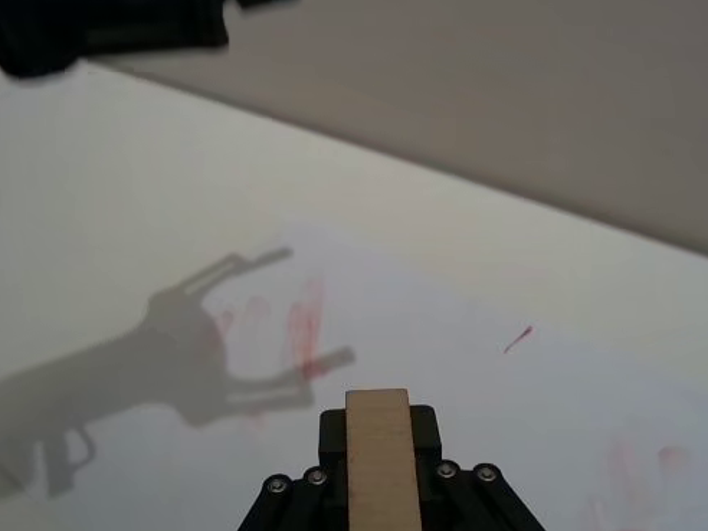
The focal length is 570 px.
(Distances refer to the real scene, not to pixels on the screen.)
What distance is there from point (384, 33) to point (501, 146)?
107 mm

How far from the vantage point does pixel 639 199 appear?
0.333 meters

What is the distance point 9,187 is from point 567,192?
0.395 metres

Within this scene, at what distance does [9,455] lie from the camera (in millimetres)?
263

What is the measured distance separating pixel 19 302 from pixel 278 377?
0.562ft

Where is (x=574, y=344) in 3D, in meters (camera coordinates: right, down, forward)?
(0.110, 0.040, 0.280)

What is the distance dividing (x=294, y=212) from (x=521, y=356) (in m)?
0.176

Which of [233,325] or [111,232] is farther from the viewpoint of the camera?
[111,232]

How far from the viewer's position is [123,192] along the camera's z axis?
0.405 meters

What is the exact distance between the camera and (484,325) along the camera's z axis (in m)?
0.295

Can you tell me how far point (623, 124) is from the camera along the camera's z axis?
0.315 metres

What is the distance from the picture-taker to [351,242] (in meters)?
0.350

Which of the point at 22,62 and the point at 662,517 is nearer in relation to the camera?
the point at 22,62

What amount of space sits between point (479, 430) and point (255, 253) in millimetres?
172

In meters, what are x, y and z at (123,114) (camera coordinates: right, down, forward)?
(-0.196, -0.128, 0.486)

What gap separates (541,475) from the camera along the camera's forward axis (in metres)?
0.235

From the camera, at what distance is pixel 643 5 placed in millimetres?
277

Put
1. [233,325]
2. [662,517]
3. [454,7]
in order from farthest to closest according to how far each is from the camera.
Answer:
[454,7]
[233,325]
[662,517]

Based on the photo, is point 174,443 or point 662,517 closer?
point 662,517

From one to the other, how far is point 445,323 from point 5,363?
23.6 cm

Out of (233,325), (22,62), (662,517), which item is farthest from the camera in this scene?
(233,325)

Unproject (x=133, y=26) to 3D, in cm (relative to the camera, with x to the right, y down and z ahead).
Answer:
(-5.5, -6.0, 14.3)

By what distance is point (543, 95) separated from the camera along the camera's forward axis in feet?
1.098
